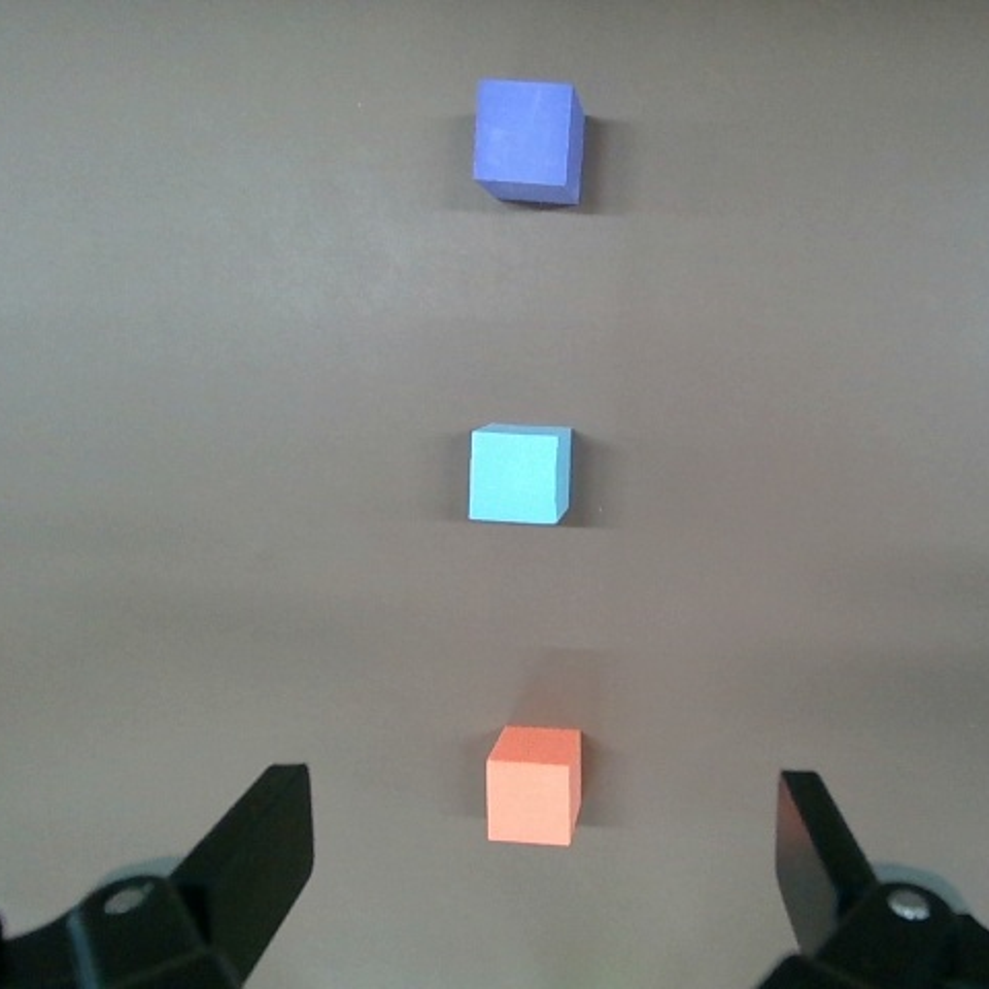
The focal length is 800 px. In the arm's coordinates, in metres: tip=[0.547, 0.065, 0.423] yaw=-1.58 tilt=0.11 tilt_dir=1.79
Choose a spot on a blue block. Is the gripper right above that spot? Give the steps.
Blue block: pixel (528, 122)
Spot straight below the gripper: (646, 497)
Gap right in the picture ~ -0.070 m
Gap up in the picture ~ 0.243 m
Picture right, in the arm's axes = (cos(yaw), sin(yaw)) = (cos(-1.58), sin(-1.58)) = (-0.009, -1.000)
Picture up, in the arm's axes = (-sin(yaw), cos(yaw)) = (1.000, -0.009)
Move = gap right * picture right + gap up * picture up = -0.070 * (-0.009, -1.000) + 0.243 * (1.000, -0.009) = (0.244, 0.068) m
Goal = tip + move = (0.547, 0.065) + (0.244, 0.068) = (0.791, 0.133) m
Length of the move = sqrt(0.244**2 + 0.068**2) = 0.253 m
Lined up (within 0.02 m)? 0.253 >= 0.02, so no
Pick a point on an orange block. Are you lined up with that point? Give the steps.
Orange block: pixel (532, 767)
Spot straight below the gripper: (646, 497)
Gap right in the picture ~ -0.078 m
Gap up in the picture ~ -0.187 m
Picture right, in the arm's axes = (cos(yaw), sin(yaw)) = (cos(-1.58), sin(-1.58)) = (-0.009, -1.000)
Picture up, in the arm's axes = (-sin(yaw), cos(yaw)) = (1.000, -0.009)
Move = gap right * picture right + gap up * picture up = -0.078 * (-0.009, -1.000) + (-0.187) * (1.000, -0.009) = (-0.186, 0.080) m
Goal = tip + move = (0.547, 0.065) + (-0.186, 0.080) = (0.361, 0.145) m
Length of the move = sqrt((-0.186)**2 + 0.080**2) = 0.202 m
Lined up (within 0.02 m)? 0.202 >= 0.02, so no
